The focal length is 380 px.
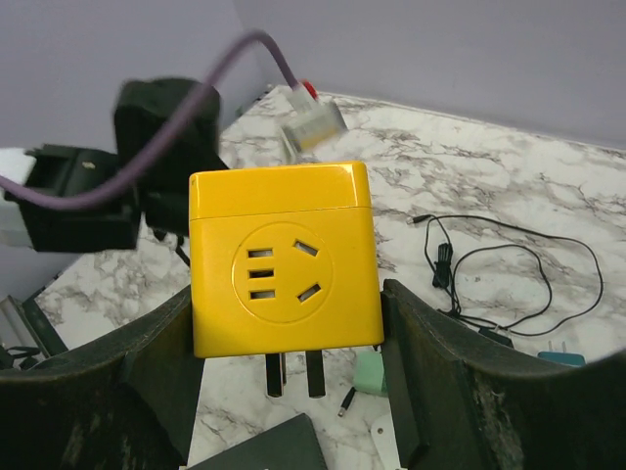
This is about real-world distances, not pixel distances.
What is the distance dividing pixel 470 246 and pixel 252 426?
0.361 metres

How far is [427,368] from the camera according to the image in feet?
0.284

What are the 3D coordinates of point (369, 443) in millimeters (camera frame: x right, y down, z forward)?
(57, 218, 405)

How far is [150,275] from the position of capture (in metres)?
0.660

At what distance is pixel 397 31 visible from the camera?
0.657 metres

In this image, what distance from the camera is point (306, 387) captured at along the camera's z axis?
462 millimetres

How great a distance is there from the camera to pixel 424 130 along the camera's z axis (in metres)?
0.692

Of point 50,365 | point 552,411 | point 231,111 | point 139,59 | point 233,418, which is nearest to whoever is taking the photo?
point 552,411

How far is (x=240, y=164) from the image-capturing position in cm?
78.7

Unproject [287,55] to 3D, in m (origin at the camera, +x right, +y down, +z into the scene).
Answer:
(-0.067, -0.422, 0.884)

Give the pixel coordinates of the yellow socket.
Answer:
(283, 259)

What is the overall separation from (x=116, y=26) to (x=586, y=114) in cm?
81.2

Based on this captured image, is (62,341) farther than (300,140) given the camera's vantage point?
Yes

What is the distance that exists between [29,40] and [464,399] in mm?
825

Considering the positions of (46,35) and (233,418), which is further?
(46,35)

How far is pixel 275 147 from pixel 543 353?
59.6 cm

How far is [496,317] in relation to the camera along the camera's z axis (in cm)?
44.9

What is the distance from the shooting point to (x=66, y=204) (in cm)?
25.8
